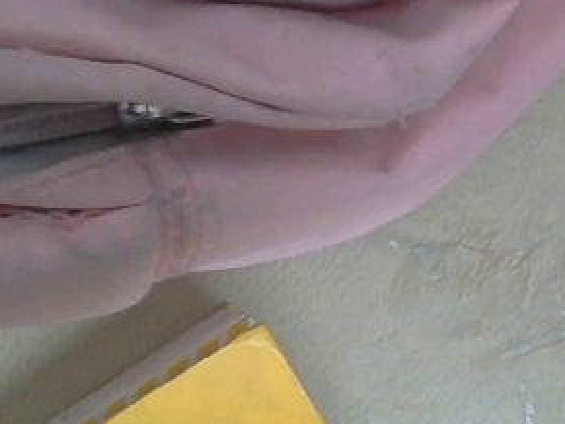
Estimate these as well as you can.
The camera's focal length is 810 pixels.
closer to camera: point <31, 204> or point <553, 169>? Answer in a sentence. Measured from the camera, the closer of point <31, 204> and point <553, 169> is point <31, 204>.
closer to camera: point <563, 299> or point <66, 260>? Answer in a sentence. Measured from the camera, the closer of point <563, 299> and point <66, 260> is point <66, 260>.
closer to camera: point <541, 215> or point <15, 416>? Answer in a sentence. Measured from the camera, the closer of point <541, 215> and point <15, 416> is point <15, 416>.
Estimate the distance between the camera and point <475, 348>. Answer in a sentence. The scene depth at point <475, 348> is 22.7 centimeters.
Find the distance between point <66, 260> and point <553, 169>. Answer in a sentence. Taking depth into account, point <66, 260> and point <553, 169> are 15.0 centimeters apart.
